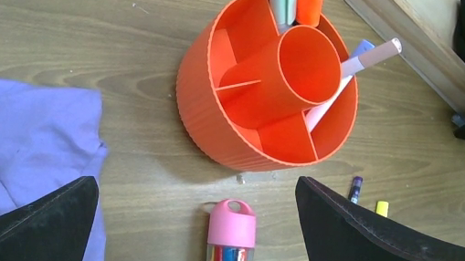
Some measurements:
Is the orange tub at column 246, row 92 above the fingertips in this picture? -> Yes.
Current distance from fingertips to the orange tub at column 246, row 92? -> The fingertips are 15.9 cm from the orange tub.
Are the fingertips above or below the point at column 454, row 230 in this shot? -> In the shot, the fingertips are above the point at column 454, row 230.
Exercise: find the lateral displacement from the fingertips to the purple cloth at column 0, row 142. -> My estimate is 14.5 cm to the left.
